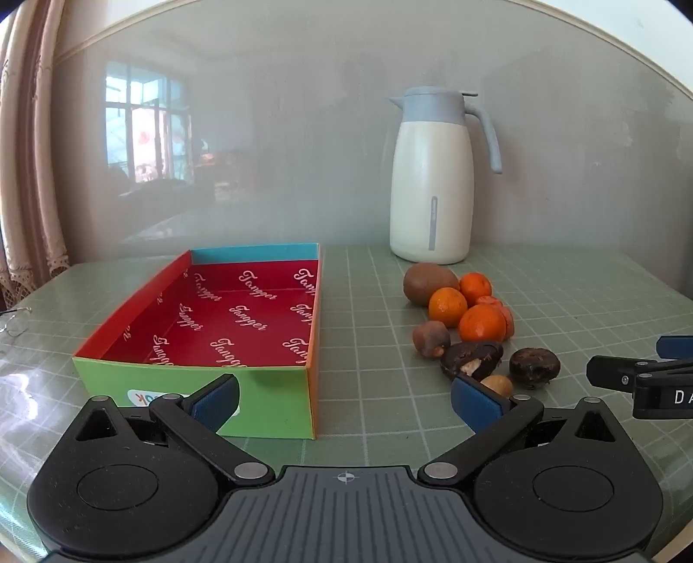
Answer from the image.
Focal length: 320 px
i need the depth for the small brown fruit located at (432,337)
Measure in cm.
24.8 centimeters
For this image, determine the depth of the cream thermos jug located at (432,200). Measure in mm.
419 millimeters
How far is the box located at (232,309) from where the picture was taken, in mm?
337 millimeters
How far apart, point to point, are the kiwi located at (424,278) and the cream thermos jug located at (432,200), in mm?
154 millimeters
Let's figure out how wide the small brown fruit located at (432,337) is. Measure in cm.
3.0 centimeters
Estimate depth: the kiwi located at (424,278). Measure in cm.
32.4 centimeters
